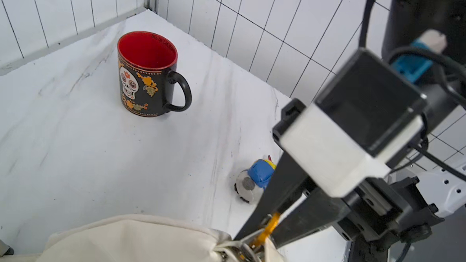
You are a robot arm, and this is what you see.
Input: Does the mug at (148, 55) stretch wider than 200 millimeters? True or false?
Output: false
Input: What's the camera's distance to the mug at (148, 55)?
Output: Depth: 19.9 inches.
